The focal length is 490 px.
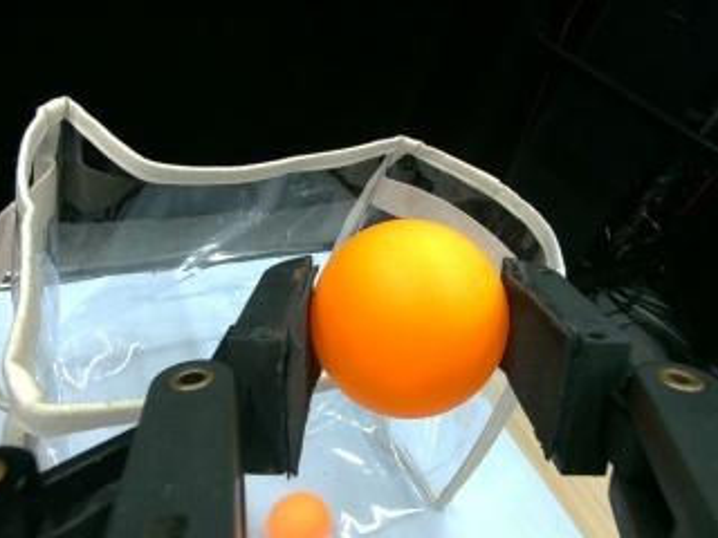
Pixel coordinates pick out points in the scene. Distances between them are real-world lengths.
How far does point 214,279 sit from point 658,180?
5.331 feet

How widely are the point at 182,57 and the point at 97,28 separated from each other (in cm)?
15.6

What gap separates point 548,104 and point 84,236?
1.290 m

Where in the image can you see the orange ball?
[409,314]

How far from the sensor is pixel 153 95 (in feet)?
3.320

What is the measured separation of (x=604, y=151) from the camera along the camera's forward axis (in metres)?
1.342

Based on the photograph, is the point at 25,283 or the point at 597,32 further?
the point at 597,32

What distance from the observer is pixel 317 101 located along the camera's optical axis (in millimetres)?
1199

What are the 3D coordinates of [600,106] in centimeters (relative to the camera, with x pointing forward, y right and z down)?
(126.8, 63.7, -42.9)

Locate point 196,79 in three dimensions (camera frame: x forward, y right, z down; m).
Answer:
(1.033, -0.344, -0.401)

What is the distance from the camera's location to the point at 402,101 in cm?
131.4

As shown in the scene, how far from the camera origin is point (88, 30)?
0.893 metres

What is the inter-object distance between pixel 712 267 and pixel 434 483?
5.173ft

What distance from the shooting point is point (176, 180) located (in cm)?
23.7

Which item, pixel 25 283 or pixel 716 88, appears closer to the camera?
pixel 25 283

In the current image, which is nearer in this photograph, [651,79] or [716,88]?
[651,79]

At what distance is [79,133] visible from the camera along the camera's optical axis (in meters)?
0.248

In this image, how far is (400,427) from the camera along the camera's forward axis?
393 mm
